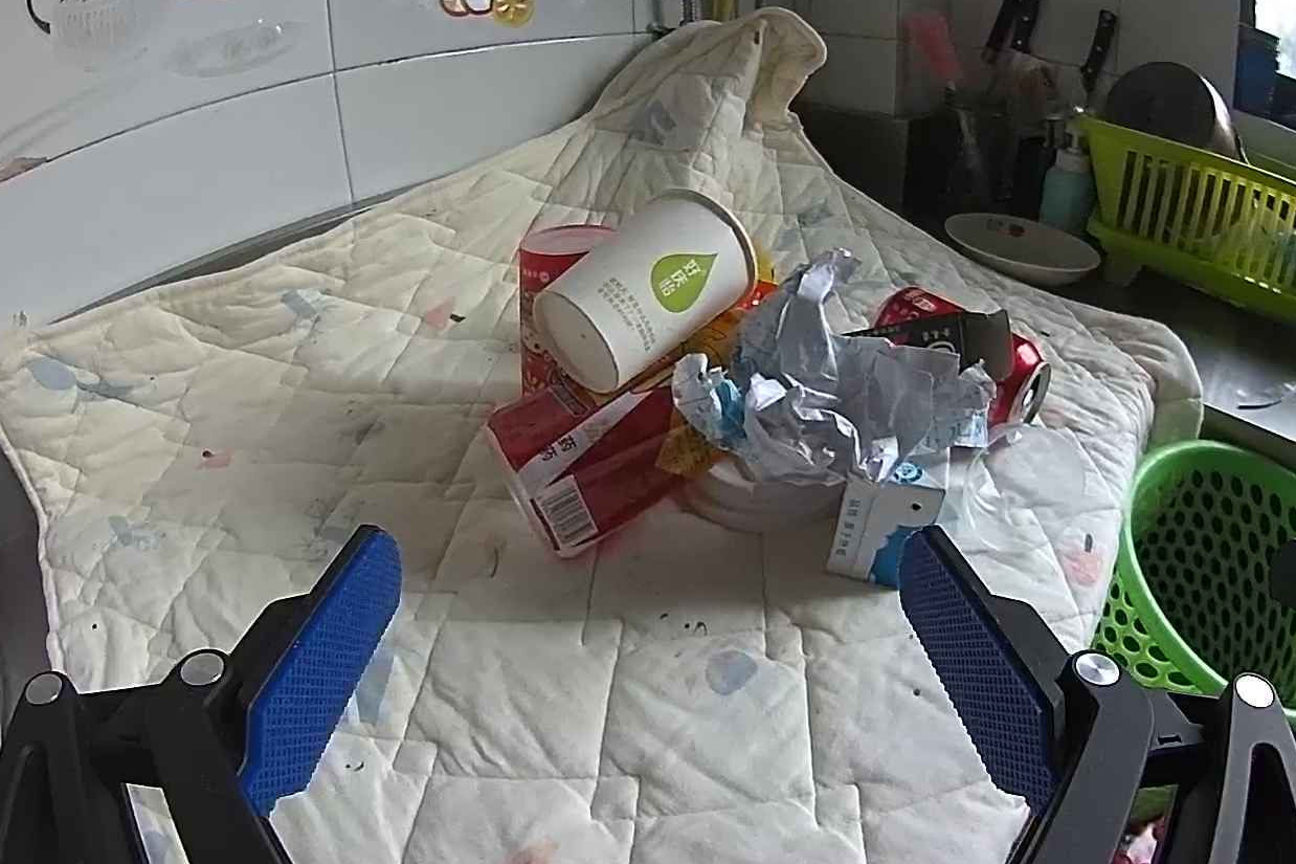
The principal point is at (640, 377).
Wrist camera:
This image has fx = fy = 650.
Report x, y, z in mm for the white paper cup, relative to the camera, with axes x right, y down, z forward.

(-2, -24, 265)

